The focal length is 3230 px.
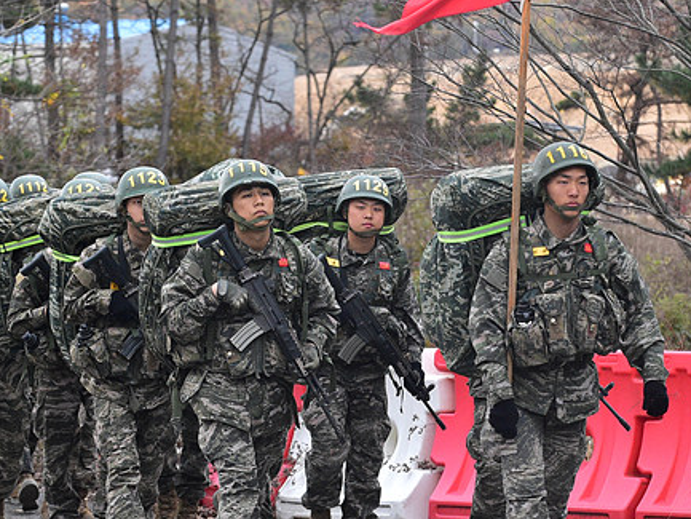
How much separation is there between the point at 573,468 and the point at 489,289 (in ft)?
3.39

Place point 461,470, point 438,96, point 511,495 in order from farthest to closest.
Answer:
1. point 438,96
2. point 461,470
3. point 511,495

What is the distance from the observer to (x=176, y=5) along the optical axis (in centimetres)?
7723

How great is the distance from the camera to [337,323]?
18895 millimetres

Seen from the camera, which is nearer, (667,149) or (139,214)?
(139,214)

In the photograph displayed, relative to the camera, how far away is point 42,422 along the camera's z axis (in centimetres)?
1968

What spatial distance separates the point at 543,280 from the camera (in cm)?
1564

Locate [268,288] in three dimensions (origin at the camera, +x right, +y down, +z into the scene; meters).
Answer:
(-0.38, 0.14, 16.22)

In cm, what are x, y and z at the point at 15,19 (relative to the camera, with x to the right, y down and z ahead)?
(-584, -424, 5744)

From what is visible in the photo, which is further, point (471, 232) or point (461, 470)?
point (461, 470)

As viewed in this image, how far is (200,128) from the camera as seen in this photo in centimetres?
7929

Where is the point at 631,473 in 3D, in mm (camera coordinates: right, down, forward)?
(1882, 1409, 21278)

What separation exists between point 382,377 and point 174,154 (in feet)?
194

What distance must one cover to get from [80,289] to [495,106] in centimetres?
804

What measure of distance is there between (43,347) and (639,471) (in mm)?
4256

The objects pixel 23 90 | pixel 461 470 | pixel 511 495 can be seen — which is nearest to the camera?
pixel 511 495

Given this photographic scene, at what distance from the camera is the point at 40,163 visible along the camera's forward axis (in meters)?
59.7

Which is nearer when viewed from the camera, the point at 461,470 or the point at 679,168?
the point at 461,470

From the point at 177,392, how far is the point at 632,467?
5530 mm

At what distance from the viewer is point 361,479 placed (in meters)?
19.0

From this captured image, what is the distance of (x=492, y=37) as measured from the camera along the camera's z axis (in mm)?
25128

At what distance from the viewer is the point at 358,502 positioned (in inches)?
745

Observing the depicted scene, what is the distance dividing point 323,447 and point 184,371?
2486 millimetres
